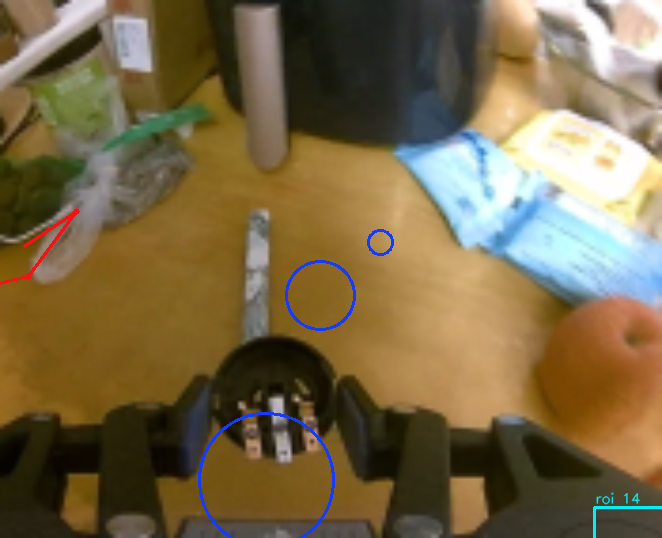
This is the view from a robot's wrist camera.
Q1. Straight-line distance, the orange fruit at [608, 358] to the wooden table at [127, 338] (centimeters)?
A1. 30

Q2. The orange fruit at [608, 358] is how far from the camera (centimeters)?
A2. 22

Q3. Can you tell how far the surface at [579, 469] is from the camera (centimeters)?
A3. 7

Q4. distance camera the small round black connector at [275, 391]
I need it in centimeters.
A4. 14

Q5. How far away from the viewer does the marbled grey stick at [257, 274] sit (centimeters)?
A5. 33

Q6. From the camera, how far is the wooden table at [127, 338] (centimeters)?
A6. 31

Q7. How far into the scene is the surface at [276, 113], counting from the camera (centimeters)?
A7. 34

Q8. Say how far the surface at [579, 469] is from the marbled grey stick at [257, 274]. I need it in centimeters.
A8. 27

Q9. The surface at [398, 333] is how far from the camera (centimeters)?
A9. 30

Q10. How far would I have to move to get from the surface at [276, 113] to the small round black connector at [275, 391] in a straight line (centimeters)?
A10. 25

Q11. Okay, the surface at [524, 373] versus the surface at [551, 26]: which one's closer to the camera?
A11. surface at [524, 373]

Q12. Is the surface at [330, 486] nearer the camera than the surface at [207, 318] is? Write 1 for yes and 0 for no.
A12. 1

